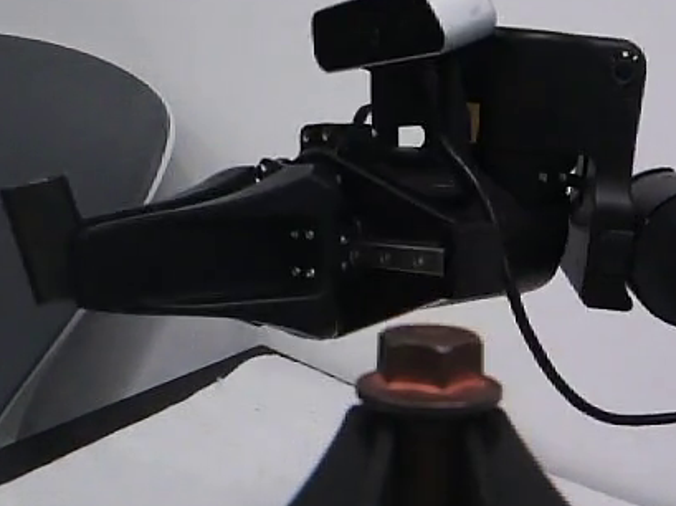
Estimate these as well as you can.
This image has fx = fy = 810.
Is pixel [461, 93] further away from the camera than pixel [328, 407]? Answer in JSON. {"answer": false}
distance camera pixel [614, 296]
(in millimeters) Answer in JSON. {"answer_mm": 308}
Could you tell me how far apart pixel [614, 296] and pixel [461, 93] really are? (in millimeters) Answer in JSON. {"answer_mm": 100}
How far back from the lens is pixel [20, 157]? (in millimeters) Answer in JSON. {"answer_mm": 882}
